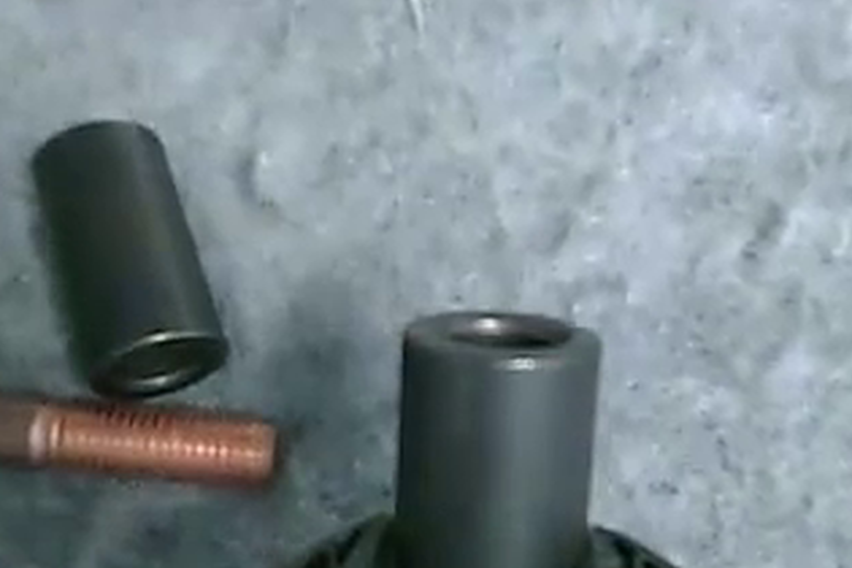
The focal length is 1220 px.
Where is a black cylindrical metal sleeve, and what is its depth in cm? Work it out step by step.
Position in the image: (128, 271)
Endpoints: (77, 129), (165, 393)
Span in pixels = √((165 - 77)² + (393 - 129)²) = 278 px
True span ≈ 3.8 cm
Depth = focal length × true span / span in pixels = 1220 × 3.8 / 278 = 16.7 cm
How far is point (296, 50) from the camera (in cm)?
18.5
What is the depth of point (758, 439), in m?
0.162
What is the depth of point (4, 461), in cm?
15.7
